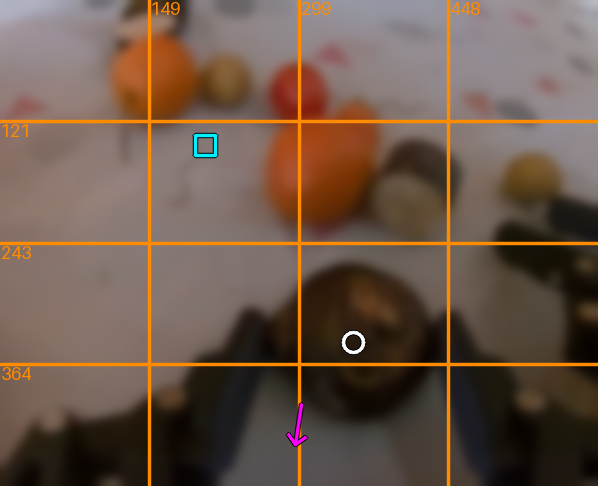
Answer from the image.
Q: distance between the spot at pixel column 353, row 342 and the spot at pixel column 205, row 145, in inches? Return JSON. {"answer_in": 4.5}
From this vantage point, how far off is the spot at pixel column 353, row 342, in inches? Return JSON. {"answer_in": 4.1}
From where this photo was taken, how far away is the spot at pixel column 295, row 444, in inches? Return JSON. {"answer_in": 4.4}
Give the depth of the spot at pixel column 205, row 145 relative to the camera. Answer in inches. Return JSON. {"answer_in": 7.0}
